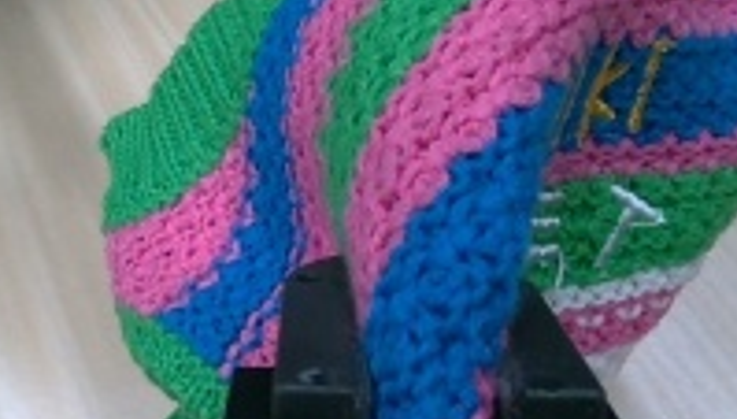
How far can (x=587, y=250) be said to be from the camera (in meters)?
0.114

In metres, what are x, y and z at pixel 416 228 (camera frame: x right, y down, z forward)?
(0.004, 0.002, 0.077)

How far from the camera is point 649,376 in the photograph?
22.6cm

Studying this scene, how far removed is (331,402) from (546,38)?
1.60 inches

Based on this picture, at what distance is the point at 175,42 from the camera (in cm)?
30.6

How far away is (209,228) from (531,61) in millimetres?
57

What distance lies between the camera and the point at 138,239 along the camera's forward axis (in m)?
0.128

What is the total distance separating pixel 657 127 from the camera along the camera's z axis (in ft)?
0.340

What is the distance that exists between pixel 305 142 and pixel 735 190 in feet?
0.201

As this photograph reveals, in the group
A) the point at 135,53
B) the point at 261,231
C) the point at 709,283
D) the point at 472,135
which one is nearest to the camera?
the point at 472,135

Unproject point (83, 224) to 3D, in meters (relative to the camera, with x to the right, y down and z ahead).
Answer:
(-0.098, 0.005, 0.270)

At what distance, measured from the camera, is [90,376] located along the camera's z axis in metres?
0.242

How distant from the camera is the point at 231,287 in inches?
4.40

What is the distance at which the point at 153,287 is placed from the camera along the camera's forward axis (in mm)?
122

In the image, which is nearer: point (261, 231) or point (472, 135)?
point (472, 135)

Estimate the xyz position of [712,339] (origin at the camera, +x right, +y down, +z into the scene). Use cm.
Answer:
(9.6, 3.7, 22.9)

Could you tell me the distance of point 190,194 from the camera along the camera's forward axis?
0.122 m

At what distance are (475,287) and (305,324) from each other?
1.8 centimetres

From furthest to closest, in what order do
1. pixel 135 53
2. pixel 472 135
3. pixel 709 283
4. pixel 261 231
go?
pixel 135 53 > pixel 709 283 > pixel 261 231 > pixel 472 135

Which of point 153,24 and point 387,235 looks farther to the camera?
point 153,24

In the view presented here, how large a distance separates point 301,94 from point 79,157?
21.3 cm
